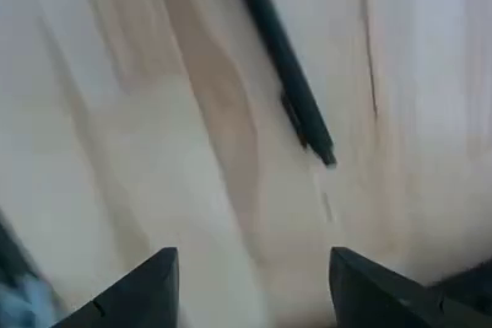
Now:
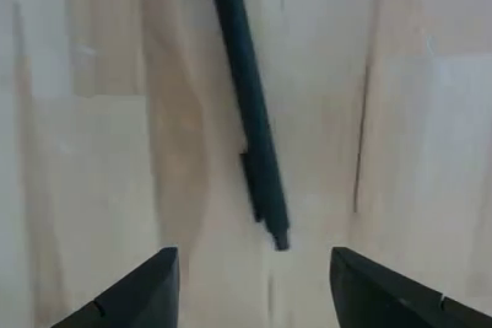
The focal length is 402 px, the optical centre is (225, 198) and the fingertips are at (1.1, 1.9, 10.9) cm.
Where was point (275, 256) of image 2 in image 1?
[324, 172]
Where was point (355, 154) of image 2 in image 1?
[367, 67]
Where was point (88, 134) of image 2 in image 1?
[144, 122]
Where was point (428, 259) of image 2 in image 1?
[436, 133]
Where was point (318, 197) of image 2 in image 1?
[347, 112]
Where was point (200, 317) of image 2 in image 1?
[272, 242]
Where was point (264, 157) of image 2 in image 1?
[300, 95]
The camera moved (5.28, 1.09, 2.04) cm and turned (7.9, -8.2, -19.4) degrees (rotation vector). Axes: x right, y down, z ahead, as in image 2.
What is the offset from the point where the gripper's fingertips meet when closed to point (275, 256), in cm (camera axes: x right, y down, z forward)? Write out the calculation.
Match in image 1: (324, 172)
Lens distortion: small
With the camera's turn undone = (324, 172) rotated by (-7.9, 8.2, 19.4) degrees = (381, 273)
Disparity in x = 381 - 275 = 106 px
Pixels from centre = 381 - 225 = 156 px
Depth = (focal length × move right - pixels from centre × move ahead) / disparity = (402 × 5.28 - 156 × 2.04) / 106 = (2122.56 - 318.24) / 106 = 1804.32 / 106 = 17.0 cm
Right of the camera = (x - centre x) × depth / focal length = (275 - 225) × 17.0 / 402 = 2.1 cm
Down from the camera = (y - centre y) × depth / focal length = (256 - 198) × 17.0 / 402 = 2.5 cm
From the fingertips = (right, down, depth) - fingertips = (2.1, 2.5, 17.0) - (1.1, 1.9, 10.9) = (1.0, 0.6, 6.1) cm
Would closing now pinch that exact spot? no
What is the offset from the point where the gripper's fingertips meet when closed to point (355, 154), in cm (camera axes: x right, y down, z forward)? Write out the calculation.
Match in image 1: (367, 67)
Lens distortion: small
With the camera's turn undone = (367, 67) rotated by (-7.9, 8.2, 19.4) degrees = (458, 184)
Disparity in x = 458 - 355 = 103 px
Pixels from centre = 458 - 225 = 233 px
Depth = (focal length × move right - pixels from centre × move ahead) / disparity = (402 × 5.28 - 233 × 2.04) / 103 = (2122.56 - 475.32) / 103 = 1647.24 / 103 = 16.0 cm
Right of the camera = (x - centre x) × depth / focal length = (355 - 225) × 16.0 / 402 = 5.2 cm
Down from the camera = (y - centre y) × depth / focal length = (154 - 198) × 16.0 / 402 = -1.8 cm
From the fingertips = (right, down, depth) - fingertips = (5.2, -1.8, 16.0) - (1.1, 1.9, 10.9) = (4.1, -3.7, 5.1) cm
Would closing now pinch that exact spot? no
